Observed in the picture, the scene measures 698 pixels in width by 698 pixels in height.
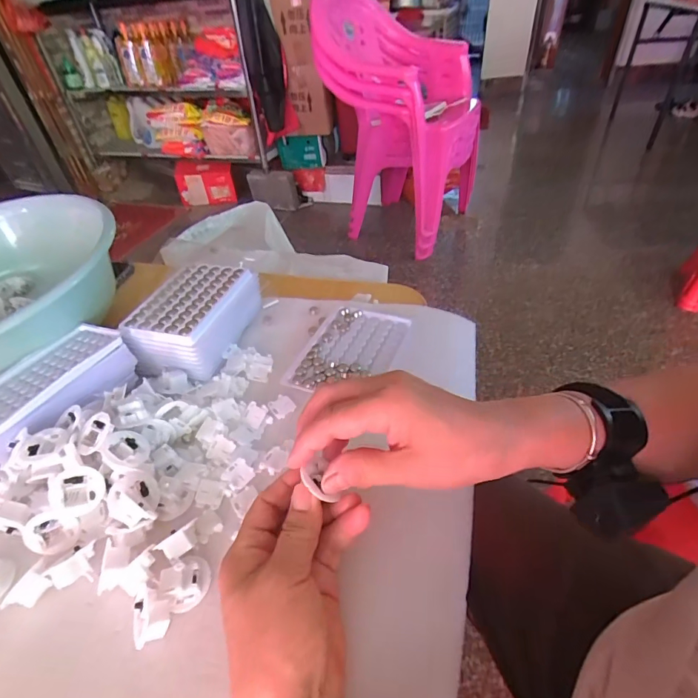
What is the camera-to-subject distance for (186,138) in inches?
95.66

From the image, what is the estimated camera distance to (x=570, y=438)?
26.1cm

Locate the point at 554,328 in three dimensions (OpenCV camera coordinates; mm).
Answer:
(763, -76, 1548)

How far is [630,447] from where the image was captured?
27.8 centimetres

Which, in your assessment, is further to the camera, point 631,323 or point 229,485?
point 631,323

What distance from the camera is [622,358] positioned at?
137.5 cm

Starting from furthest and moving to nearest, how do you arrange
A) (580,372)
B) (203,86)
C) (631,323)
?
(203,86), (631,323), (580,372)

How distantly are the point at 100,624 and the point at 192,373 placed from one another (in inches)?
8.08

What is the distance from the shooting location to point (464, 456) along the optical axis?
0.234 m

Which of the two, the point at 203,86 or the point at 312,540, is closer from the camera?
the point at 312,540

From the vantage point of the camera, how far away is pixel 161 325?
1.295ft

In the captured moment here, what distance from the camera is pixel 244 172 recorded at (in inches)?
100.42

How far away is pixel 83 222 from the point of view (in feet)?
1.760

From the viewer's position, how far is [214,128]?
7.829ft

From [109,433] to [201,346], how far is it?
0.359ft

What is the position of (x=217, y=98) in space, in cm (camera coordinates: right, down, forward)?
(-76.7, -145.8, 243.3)

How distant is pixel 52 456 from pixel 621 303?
1806mm

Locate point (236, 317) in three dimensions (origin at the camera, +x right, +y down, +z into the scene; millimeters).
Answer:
(-119, -33, 439)

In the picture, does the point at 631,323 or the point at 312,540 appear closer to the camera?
the point at 312,540

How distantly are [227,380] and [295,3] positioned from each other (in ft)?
8.268

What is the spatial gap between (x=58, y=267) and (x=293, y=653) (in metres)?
0.578

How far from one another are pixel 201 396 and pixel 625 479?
34.0 cm

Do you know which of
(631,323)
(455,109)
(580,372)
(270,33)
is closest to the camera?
(580,372)
